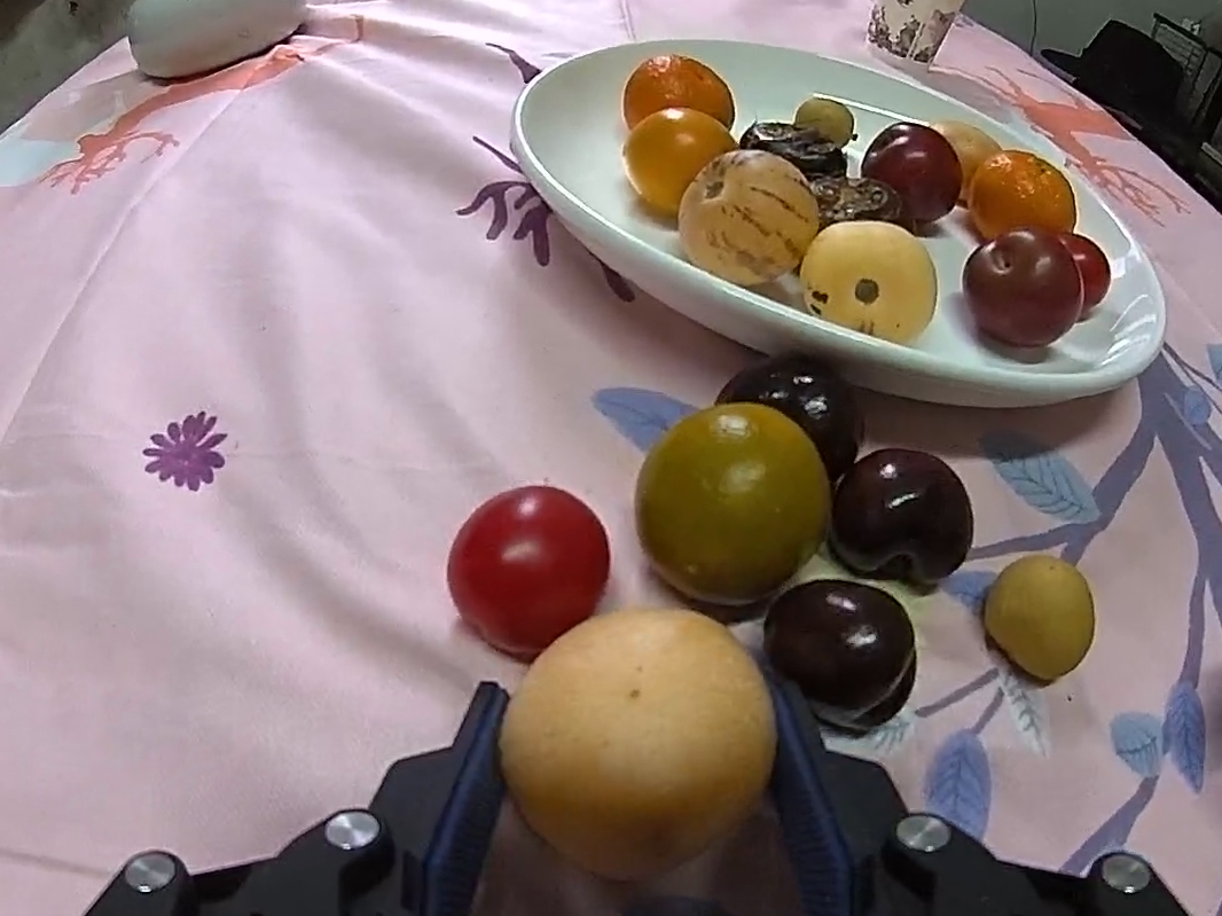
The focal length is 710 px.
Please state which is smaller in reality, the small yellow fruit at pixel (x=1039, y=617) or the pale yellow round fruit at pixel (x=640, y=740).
The small yellow fruit.

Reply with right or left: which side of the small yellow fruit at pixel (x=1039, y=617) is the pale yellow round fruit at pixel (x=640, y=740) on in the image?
Left.

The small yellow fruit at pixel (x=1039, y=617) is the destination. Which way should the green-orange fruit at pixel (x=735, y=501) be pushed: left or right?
Right.

